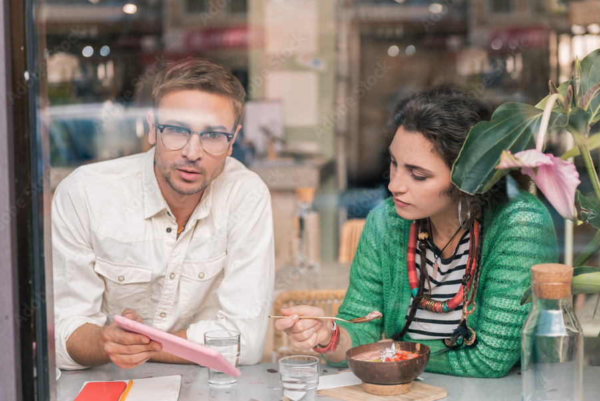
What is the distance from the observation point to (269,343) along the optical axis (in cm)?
177

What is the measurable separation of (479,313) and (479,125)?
59 centimetres

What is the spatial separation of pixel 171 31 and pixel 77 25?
3.30 m

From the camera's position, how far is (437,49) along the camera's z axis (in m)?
5.56

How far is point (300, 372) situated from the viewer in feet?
3.33

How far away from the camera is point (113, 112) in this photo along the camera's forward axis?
3.43 m

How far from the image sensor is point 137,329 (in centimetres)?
93

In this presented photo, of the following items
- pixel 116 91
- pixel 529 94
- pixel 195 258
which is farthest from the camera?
pixel 529 94

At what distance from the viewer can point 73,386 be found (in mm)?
1095

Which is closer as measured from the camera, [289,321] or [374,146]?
[289,321]

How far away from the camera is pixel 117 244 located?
1.39m

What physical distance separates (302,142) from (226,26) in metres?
1.26

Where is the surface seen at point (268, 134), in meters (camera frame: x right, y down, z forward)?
(-0.21, -0.45, 4.19)

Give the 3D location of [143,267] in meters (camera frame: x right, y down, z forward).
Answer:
(-0.35, 0.15, 1.40)

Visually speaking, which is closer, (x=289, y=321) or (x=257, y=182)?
(x=289, y=321)

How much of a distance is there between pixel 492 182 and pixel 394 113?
65 cm

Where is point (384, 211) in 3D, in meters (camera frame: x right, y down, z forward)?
(0.20, 0.03, 1.49)

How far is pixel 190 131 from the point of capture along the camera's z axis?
1.33 m

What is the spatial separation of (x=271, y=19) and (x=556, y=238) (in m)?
3.44

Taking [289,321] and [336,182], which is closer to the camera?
[289,321]

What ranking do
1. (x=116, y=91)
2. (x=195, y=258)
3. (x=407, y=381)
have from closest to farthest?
1. (x=407, y=381)
2. (x=195, y=258)
3. (x=116, y=91)

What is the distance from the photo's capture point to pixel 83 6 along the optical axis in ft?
15.5

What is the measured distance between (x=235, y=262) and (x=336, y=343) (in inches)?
12.3
